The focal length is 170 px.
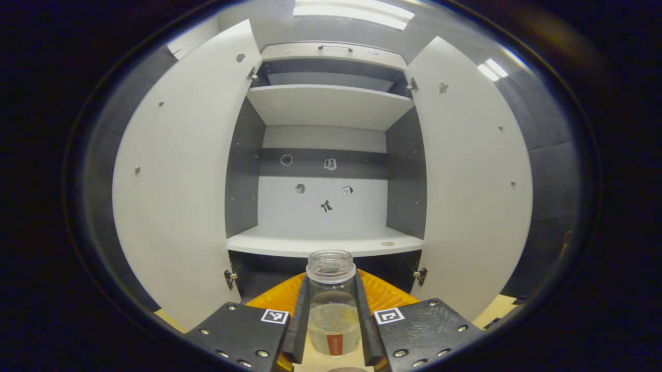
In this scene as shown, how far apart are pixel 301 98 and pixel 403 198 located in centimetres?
48.0

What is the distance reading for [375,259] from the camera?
0.57 metres

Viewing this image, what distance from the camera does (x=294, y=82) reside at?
51.7cm

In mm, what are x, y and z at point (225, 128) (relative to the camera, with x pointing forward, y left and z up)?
(293, 237, 153)

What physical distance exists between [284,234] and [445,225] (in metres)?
0.44

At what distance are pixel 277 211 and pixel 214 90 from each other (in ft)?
1.61

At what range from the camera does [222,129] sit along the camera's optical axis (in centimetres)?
28.2

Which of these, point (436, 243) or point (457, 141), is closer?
point (457, 141)

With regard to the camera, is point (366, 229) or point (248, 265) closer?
point (248, 265)

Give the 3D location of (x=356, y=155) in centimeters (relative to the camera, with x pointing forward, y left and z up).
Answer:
(62.6, -10.0, 14.9)

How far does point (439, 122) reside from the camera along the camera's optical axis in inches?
11.68

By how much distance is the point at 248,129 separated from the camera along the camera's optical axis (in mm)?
444

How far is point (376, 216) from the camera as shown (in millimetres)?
617

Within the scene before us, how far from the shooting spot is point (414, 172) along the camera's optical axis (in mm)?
438

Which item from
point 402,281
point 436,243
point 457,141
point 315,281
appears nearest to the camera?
point 315,281

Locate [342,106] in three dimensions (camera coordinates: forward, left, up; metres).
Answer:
(0.471, -0.038, 0.303)

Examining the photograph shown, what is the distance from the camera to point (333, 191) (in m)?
0.61

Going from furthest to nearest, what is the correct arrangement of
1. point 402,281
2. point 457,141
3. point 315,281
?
1. point 402,281
2. point 457,141
3. point 315,281

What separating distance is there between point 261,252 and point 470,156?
1.521 ft

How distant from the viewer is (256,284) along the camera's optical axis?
41.4 centimetres

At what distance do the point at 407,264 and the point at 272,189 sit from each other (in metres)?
0.54

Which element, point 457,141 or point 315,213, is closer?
point 457,141

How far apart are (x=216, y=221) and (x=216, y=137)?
20.1 centimetres
